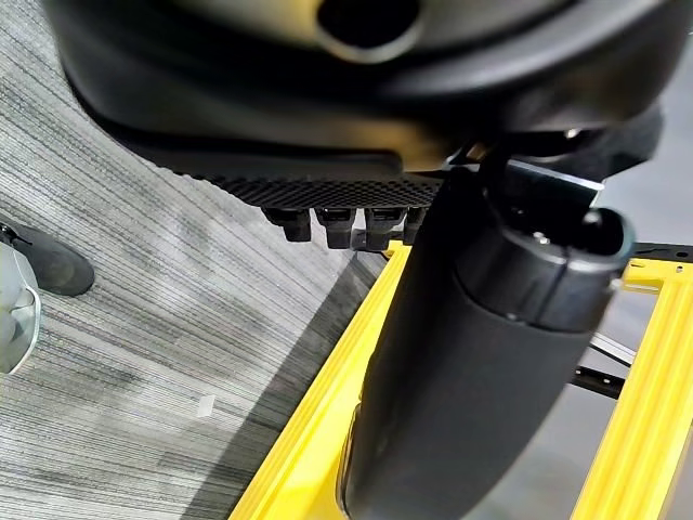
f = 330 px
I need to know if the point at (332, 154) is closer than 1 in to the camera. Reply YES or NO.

NO

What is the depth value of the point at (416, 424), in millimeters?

roughly 84 mm

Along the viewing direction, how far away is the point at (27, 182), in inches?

roughly 16 in

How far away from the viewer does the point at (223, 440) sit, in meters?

roughly 0.64 m

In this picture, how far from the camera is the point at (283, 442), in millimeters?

roughly 546 mm

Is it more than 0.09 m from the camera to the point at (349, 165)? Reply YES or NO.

NO

